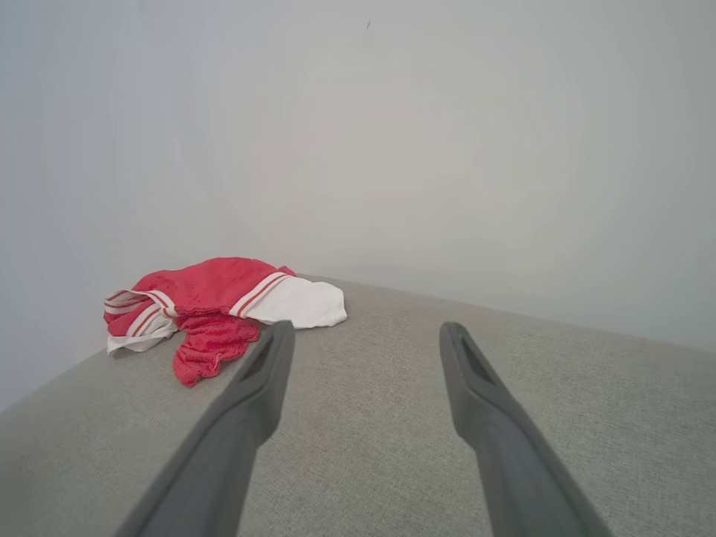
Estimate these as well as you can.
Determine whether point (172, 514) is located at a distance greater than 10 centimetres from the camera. nope
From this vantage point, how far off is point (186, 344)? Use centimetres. It's roughly 40.2 centimetres from the lens.
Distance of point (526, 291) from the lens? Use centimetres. Roughly 55.2 centimetres.
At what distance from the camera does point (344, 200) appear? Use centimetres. 66.5 centimetres, roughly.
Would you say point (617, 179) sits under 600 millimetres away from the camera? yep
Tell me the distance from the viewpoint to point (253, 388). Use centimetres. Roughly 8.1 centimetres.
